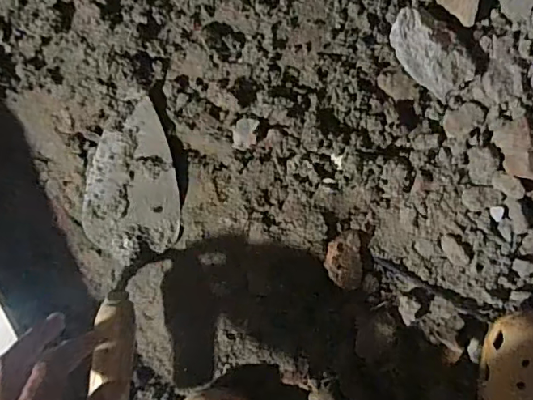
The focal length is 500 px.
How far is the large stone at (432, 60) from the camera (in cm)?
44.8
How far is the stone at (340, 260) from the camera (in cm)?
47.6
